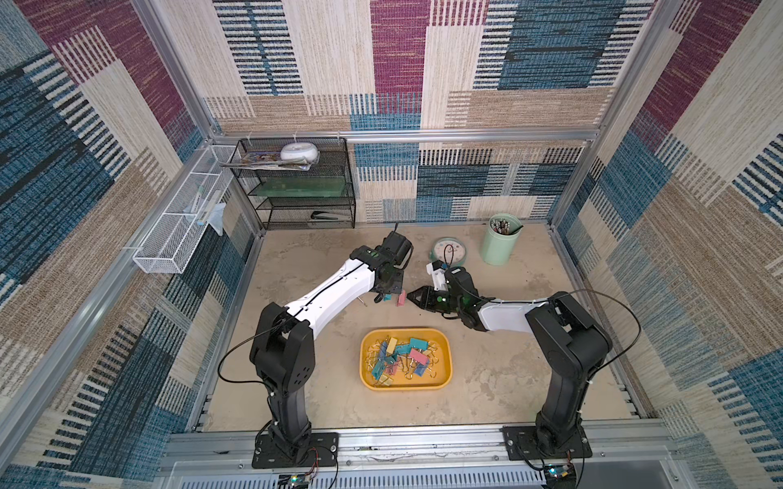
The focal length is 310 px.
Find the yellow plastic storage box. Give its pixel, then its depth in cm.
(391, 360), 83.7 cm
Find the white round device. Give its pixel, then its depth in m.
(298, 150), 0.918 m
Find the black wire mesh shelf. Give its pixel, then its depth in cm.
(306, 182), 107.4 cm
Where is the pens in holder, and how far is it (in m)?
(502, 227), 0.977 m
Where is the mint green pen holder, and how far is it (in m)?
(497, 249), 1.053 m
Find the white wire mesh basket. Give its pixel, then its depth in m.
(168, 248), 0.712 m
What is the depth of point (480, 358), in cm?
89.6
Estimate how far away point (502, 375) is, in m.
0.862
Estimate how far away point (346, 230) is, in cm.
121.2
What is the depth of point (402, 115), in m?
0.927
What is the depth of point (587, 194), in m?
1.058
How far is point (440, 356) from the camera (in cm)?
88.9
